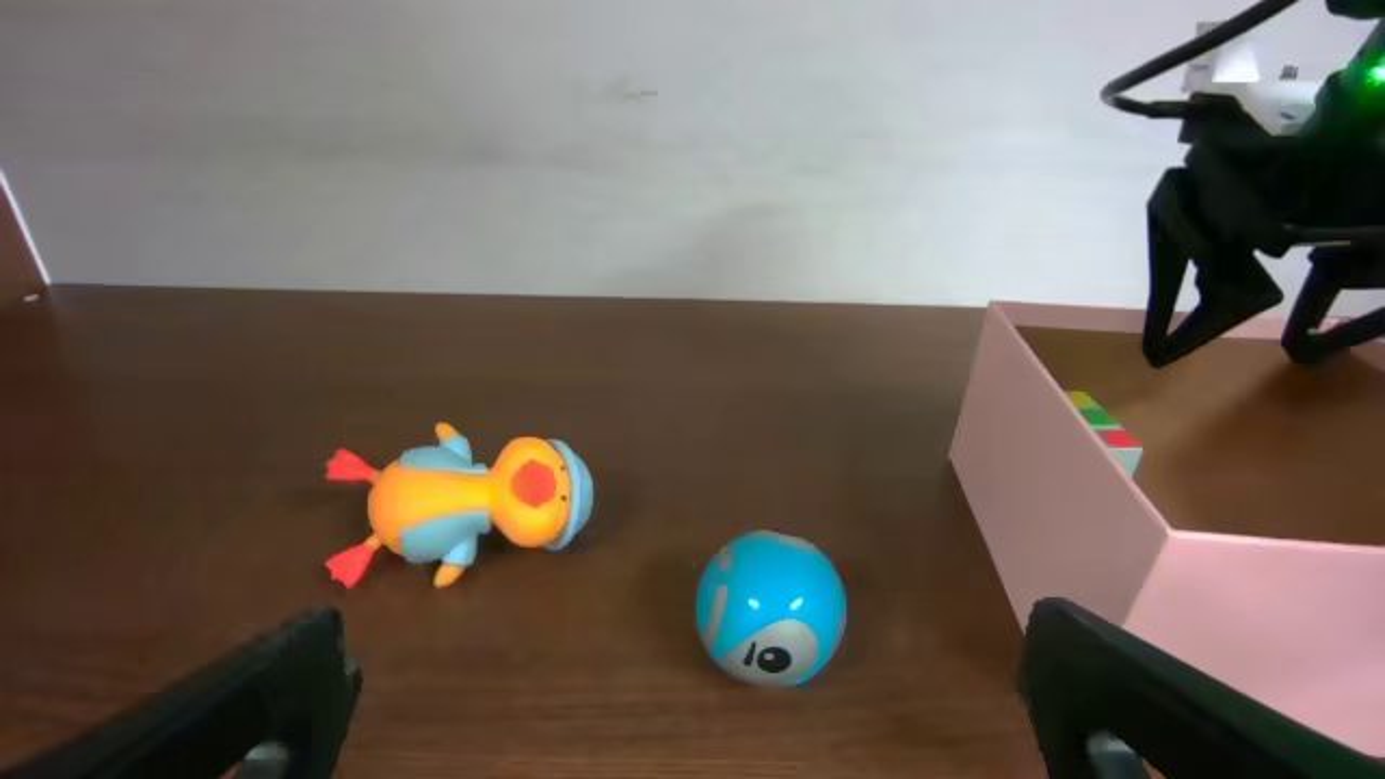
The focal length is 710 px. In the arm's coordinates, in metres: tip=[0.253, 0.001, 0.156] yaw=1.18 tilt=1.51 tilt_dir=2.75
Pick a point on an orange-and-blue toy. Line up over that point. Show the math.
Orange-and-blue toy: at (440, 496)
Spot straight below the gripper: below the picture
Gap right in the picture ≈ -0.109 m
Gap up in the picture ≈ 0.180 m
Picture right, in the arm's axes = (cos(yaw), sin(yaw)) = (cos(1.18), sin(1.18)) = (0.381, 0.925)
Picture up, in the arm's axes = (-sin(yaw), cos(yaw)) = (-0.925, 0.381)
Move = gap right × picture right + gap up × picture up = -0.109 × (0.381, 0.925) + 0.180 × (-0.925, 0.381) = (-0.208, -0.032) m
New position = tip + move = (0.253, 0.001) + (-0.208, -0.032) = (0.045, -0.031) m
Length of the move = √((-0.208)² + (-0.032)²) = 0.210 m
Lined up already (within 0.02 m)? 0.210 ≥ 0.02, so no
